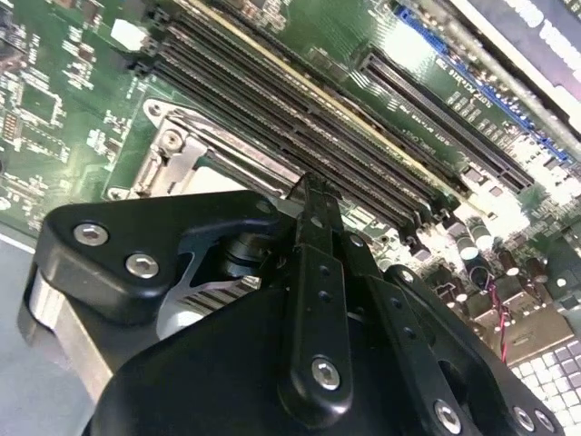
> I need to know if pixel (476, 33) is closer than 4 centimetres to the camera.
no
> I need to know if pixel (266, 153) is closer than 7 centimetres to the camera.
no
> I need to know if pixel (220, 283) is closer than 20 centimetres to the camera.
yes
> I need to know if pixel (180, 205) is closer than 5 centimetres to the camera.
no
